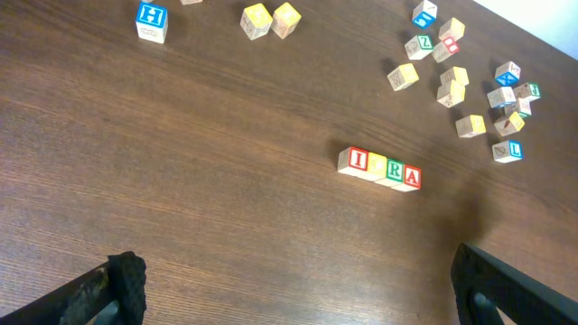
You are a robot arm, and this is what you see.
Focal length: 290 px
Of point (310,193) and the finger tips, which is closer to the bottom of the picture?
the finger tips
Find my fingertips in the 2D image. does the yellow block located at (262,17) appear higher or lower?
higher
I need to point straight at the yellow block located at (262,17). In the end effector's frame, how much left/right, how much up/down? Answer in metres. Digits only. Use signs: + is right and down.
(-0.038, -0.075)
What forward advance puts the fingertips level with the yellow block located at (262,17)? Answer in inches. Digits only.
14.7
